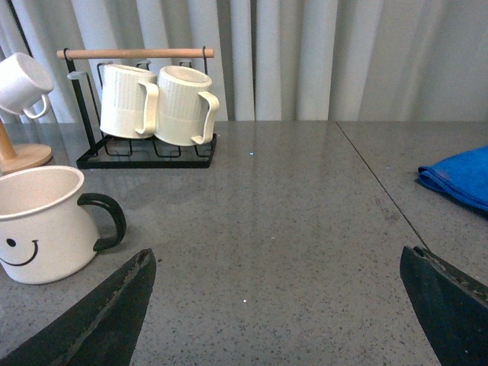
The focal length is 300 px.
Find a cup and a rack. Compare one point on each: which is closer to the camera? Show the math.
Cup: pixel (49, 236), depth: about 26.7 cm
Rack: pixel (109, 152), depth: about 56.1 cm
Compare the depths: 26.7 < 56.1
Closer to the camera: cup
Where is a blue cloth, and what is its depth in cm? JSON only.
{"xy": [460, 175], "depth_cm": 42.7}
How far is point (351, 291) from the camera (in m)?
0.284
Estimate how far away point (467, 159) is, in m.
0.447
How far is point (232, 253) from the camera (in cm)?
33.0
